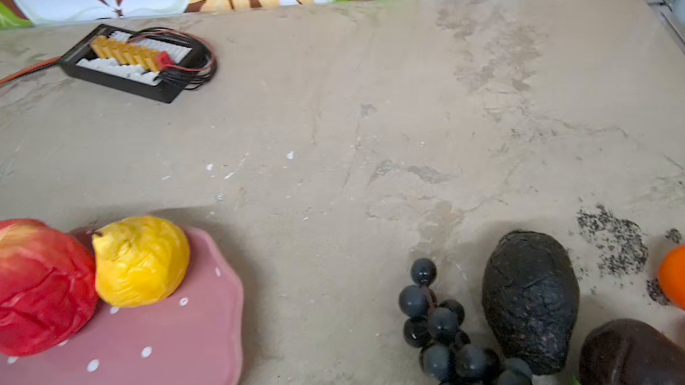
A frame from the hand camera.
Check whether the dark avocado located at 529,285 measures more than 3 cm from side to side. Yes.
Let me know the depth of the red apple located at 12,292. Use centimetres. Roughly 21 cm.
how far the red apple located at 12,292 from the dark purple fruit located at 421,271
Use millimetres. Roughly 233 mm.
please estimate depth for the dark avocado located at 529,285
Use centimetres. Roughly 22 cm.
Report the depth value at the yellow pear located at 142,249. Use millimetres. Roughly 240 mm.
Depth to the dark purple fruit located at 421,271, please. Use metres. Roughly 0.26 m.
